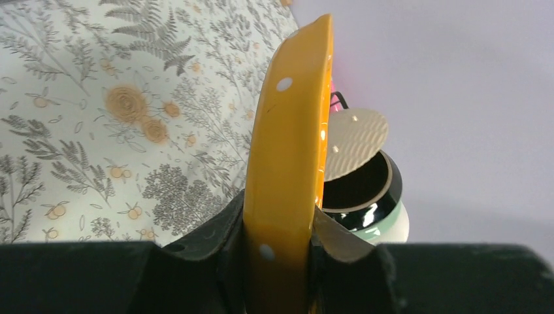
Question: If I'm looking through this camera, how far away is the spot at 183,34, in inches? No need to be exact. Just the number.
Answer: 15

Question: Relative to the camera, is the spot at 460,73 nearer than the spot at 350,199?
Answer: no

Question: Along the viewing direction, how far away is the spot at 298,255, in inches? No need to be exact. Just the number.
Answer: 4

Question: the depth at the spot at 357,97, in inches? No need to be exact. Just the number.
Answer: 28

